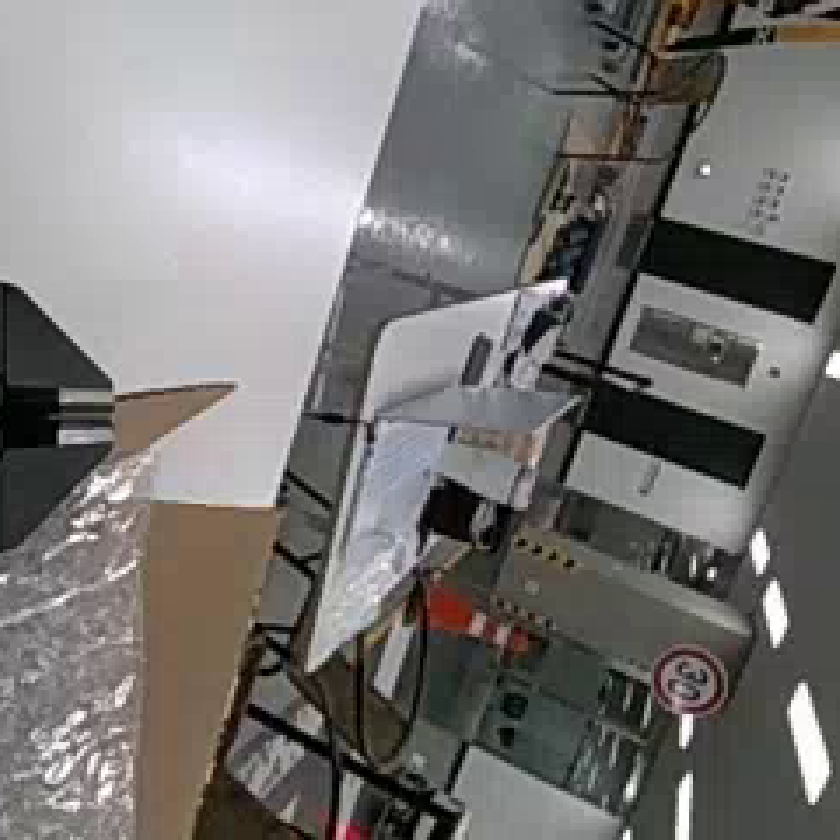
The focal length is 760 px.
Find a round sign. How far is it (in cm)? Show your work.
Location: (691, 684)
Edge pixels: (656, 680), (726, 680)
Size in the image = 726 - 656 = 70 px
True size: about 41.2 cm
Distance = focal length * true size / size in the image = 760 * 41.2 / 70 = 447.3 cm
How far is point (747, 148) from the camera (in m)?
9.29
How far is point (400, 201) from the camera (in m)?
2.68
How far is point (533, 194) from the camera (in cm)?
415.7
